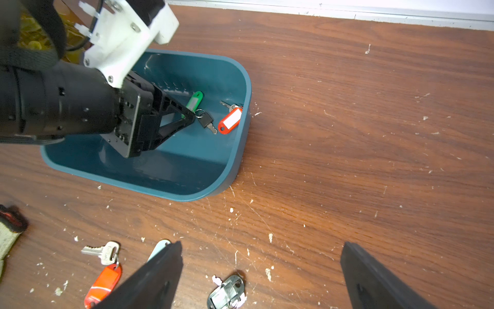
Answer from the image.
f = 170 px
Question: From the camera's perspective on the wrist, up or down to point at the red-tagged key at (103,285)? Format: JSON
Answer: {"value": "down"}

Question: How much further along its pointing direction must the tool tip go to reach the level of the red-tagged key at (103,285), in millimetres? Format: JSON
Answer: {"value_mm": 59}

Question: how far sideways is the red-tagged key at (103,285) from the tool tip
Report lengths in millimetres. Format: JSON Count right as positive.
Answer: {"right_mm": -185}

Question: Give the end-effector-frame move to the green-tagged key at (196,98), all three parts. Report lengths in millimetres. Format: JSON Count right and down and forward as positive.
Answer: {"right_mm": -91, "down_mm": -40, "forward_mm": 218}

